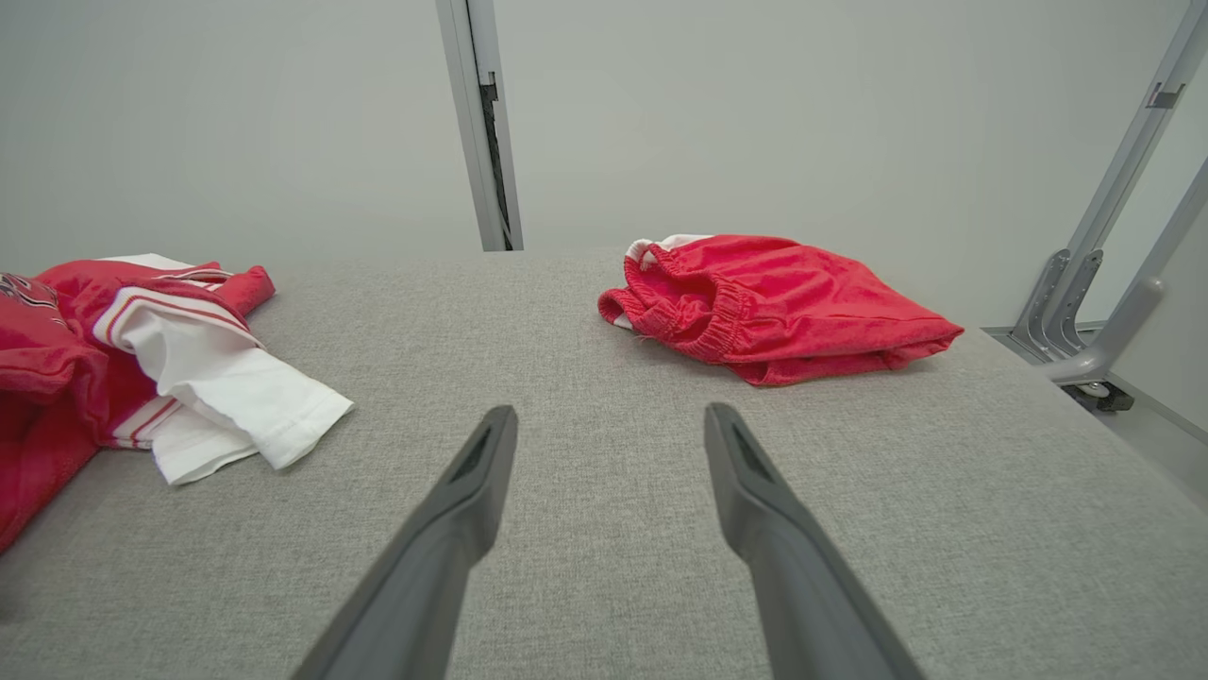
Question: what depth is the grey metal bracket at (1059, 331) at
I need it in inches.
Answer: 32.9in.

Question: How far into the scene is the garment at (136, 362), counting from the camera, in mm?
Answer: 227mm.

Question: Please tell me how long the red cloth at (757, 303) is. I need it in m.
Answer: 0.183m.

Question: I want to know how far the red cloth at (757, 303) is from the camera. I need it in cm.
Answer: 25.2cm.

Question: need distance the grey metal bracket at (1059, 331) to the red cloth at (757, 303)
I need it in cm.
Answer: 97.2cm.

